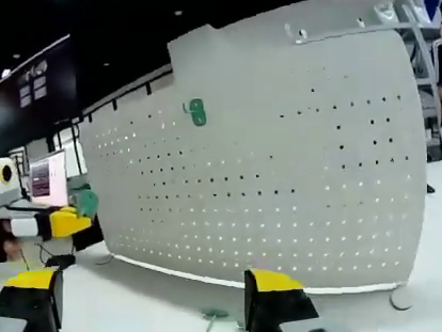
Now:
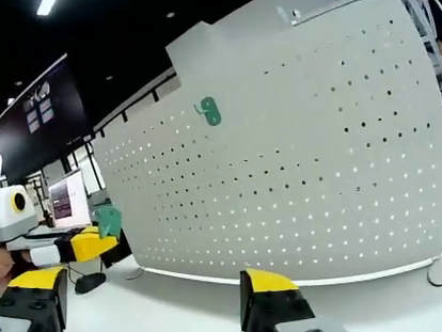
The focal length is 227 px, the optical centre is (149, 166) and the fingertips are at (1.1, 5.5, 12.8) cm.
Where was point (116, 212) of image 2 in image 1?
[94, 196]
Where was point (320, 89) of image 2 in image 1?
[307, 108]
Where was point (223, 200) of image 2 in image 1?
[198, 198]
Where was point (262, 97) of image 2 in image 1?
[249, 106]
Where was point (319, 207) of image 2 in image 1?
[288, 218]
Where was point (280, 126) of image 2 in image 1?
[262, 136]
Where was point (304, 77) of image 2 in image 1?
[294, 94]
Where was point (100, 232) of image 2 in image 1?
[77, 212]
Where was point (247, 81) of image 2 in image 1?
[237, 89]
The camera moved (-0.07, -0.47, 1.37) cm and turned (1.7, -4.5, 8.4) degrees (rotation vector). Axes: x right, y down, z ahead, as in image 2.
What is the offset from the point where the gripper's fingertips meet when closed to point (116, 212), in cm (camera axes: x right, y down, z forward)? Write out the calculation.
Match in image 1: (94, 196)
Lens distortion: small
Corrected for the turn = (94, 196) rotated by (-1.7, 4.5, -8.4) degrees = (118, 209)
Disparity in y = 209 - 212 = -3 px, too small to triangulate
Depth by eye ≈ 24.0 cm
Right of the camera ≈ -3.6 cm
Down from the camera ≈ 5.0 cm
From the fingertips = (right, down, depth) - fingertips = (-3.6, 5.0, 24.0) - (1.1, 5.5, 12.8) = (-4.7, -0.5, 11.2) cm
If I closed now, would that point be between the fingertips? no
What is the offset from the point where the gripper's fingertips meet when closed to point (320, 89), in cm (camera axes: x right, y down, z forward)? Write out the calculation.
Match in image 1: (307, 108)
Lens distortion: too large to triangulate
Depth by eye ≈ 20.6 cm
Right of the camera ≈ 20.9 cm
Down from the camera ≈ -9.4 cm
From the fingertips = (right, down, depth) - fingertips = (20.9, -9.4, 20.6) - (1.1, 5.5, 12.8) = (19.8, -14.9, 7.8) cm
If I closed now, would that point be between the fingertips? no
